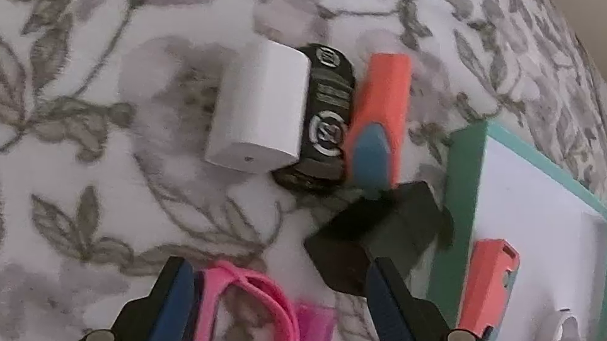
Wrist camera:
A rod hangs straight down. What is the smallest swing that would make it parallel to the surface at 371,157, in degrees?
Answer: 25
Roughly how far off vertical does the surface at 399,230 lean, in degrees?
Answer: 83
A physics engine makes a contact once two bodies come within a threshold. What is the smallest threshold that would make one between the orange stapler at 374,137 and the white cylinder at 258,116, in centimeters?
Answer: 2
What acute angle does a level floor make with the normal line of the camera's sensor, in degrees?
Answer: 62
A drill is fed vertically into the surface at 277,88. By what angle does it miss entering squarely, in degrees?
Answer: 2
